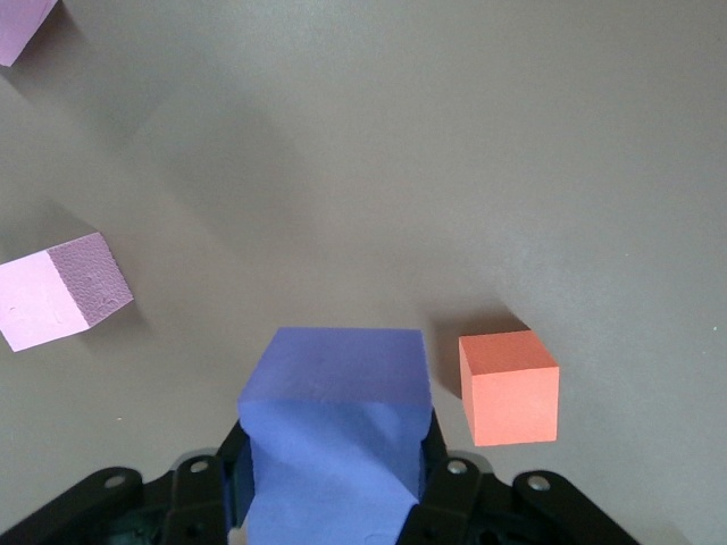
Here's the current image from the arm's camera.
I need to know which is nearer the camera, pixel (x=617, y=269) or pixel (x=309, y=459).
A) pixel (x=617, y=269) B) pixel (x=309, y=459)
B)
